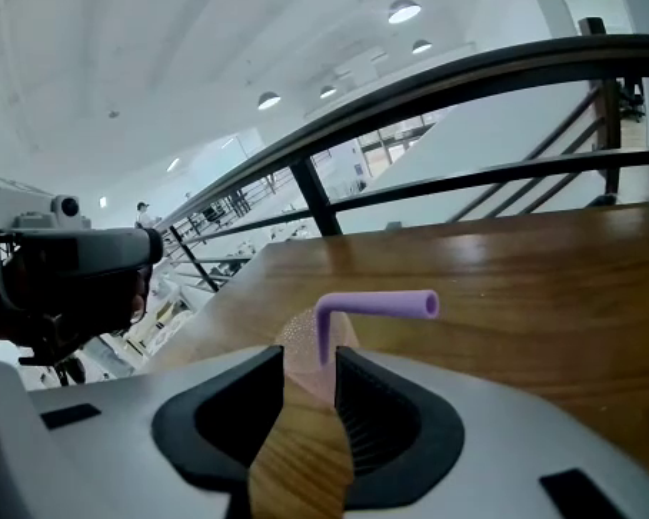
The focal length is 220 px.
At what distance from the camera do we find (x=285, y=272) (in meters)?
0.554

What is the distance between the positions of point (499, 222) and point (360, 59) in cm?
708.9

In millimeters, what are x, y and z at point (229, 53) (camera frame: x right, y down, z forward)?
(-1946, -4392, 3125)

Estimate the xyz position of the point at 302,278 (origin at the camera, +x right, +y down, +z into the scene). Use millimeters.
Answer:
(-52, 44, 500)

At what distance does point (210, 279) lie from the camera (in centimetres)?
184.2

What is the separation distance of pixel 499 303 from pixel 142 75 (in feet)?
17.533

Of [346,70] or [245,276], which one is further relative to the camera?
[346,70]

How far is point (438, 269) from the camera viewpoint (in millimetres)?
345

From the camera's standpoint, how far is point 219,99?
415.5cm

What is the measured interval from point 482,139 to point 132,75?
5324 millimetres

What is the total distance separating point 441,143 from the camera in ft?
5.440

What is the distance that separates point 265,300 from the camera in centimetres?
48.1

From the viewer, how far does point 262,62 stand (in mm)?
3940

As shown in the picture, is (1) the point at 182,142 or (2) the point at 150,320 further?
(1) the point at 182,142

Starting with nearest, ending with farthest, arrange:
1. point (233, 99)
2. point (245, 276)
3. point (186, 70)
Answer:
point (245, 276)
point (186, 70)
point (233, 99)

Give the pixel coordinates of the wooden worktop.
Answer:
(549,295)

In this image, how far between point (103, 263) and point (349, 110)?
520mm

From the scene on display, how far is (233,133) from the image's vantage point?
5.141m
